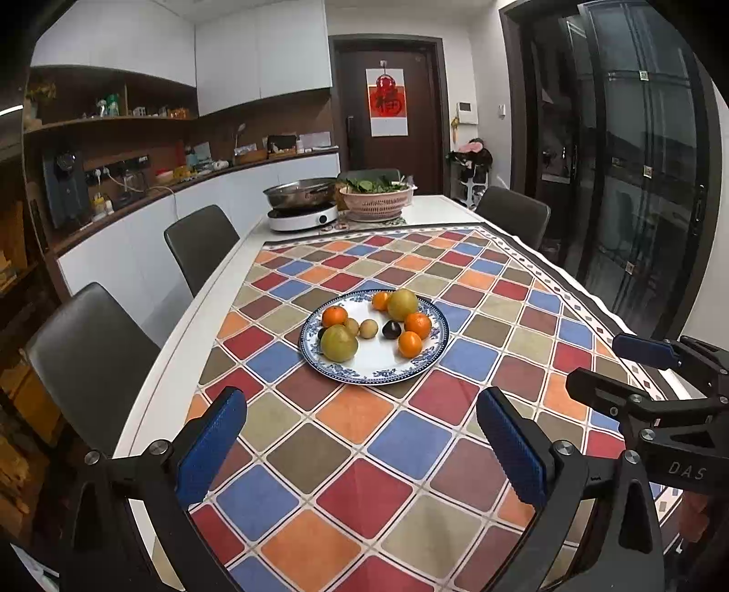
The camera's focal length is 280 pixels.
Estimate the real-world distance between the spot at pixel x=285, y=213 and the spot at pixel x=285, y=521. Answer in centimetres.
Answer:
Approx. 89.0 centimetres.
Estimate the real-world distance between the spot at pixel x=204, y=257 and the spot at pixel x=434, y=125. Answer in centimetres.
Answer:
Approx. 227.9 centimetres.
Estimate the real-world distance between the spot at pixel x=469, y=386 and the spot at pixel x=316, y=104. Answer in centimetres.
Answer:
Approx. 230.2 centimetres.
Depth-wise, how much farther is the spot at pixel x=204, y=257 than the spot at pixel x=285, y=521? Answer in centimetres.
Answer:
Approx. 66.0 centimetres.
